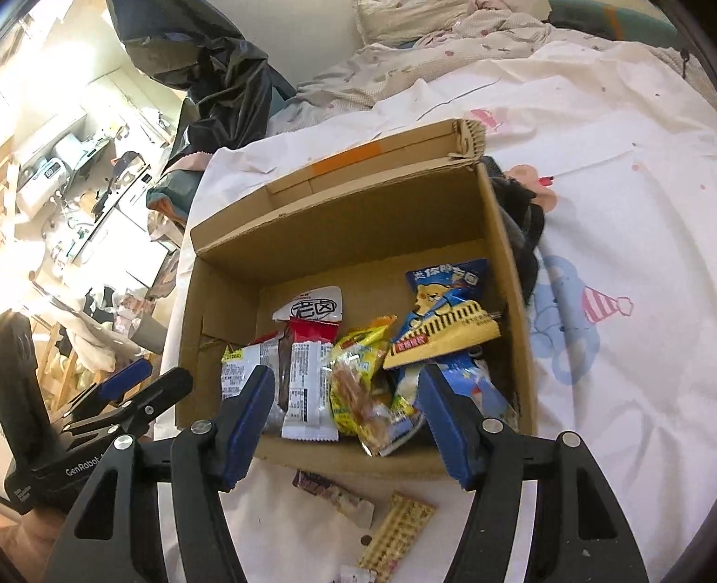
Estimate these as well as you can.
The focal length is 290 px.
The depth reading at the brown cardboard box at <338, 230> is 238 mm.
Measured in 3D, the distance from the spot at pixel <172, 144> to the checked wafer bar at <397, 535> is 1085 mm.
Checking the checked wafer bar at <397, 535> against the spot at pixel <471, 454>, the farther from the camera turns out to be the checked wafer bar at <397, 535>.
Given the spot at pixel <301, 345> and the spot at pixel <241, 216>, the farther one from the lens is the spot at pixel <241, 216>.
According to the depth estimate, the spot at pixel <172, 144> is 713 mm from the camera.
